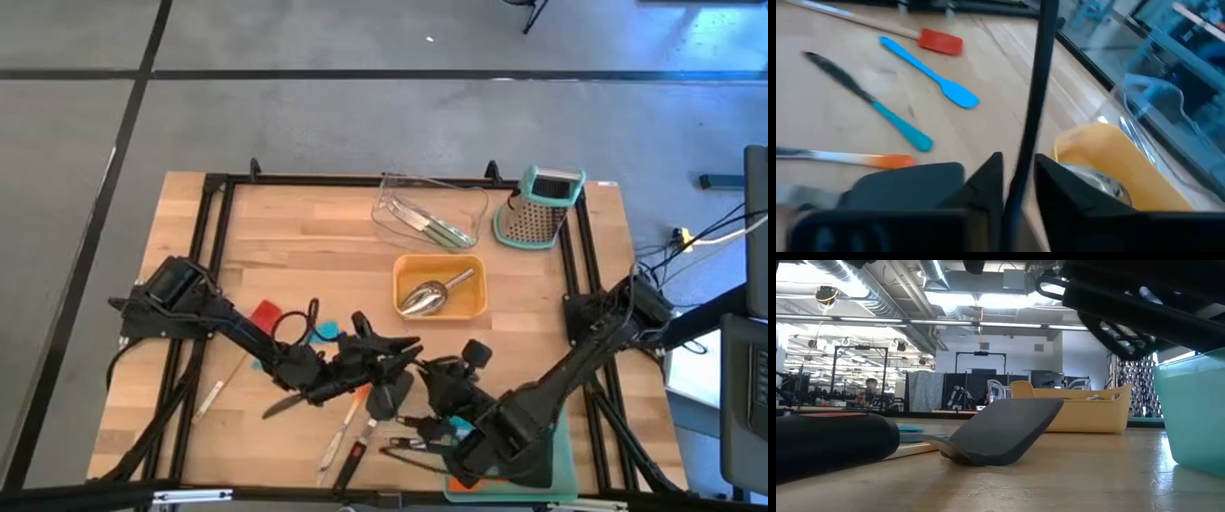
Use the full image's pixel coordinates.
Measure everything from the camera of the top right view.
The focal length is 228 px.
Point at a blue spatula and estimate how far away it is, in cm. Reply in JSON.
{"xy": [930, 74], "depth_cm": 38.2}
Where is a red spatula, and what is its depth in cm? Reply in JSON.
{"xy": [941, 42], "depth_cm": 44.6}
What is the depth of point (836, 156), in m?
0.249
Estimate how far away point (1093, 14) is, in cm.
358.3
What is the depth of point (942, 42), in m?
0.445
